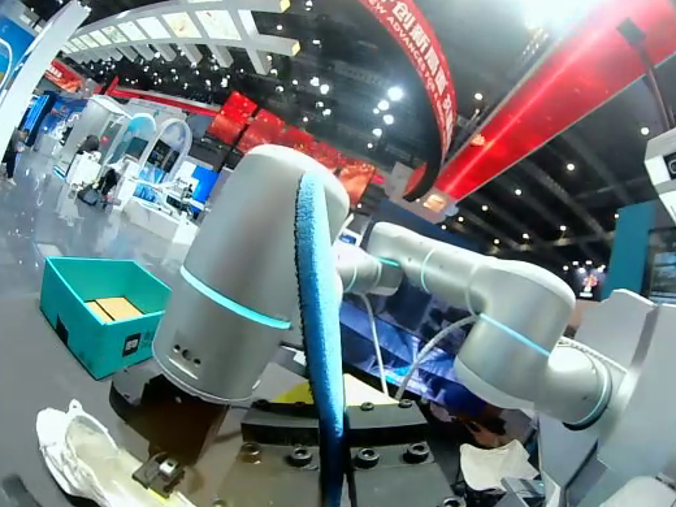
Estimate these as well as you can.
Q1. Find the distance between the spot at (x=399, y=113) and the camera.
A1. The depth is 507.6 cm.

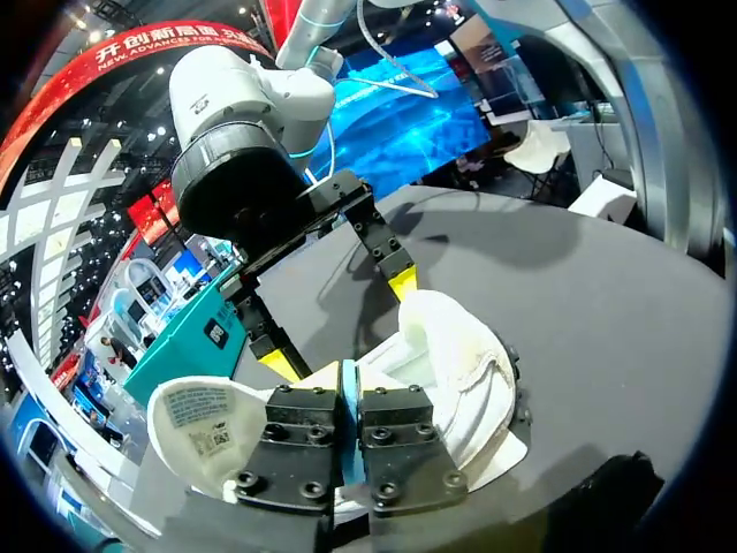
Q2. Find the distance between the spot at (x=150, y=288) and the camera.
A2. The depth is 374.1 cm.

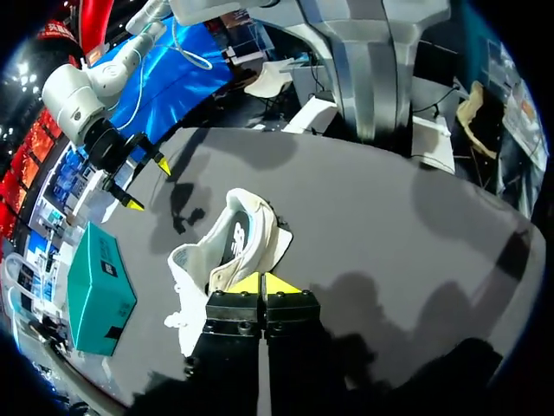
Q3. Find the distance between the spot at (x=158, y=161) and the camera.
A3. The depth is 29.5 cm.

